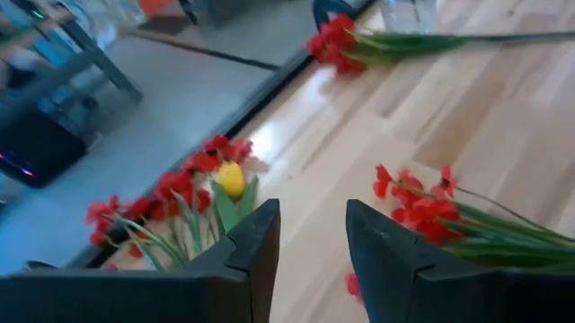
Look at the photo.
**To push the red spray away from the yellow bloom, which side of the red spray does my hand go on, right or left, from the camera's view?**
left

**Which way does the red spray travel if it's shoved inward, toward the photo's middle, left or right?**
left

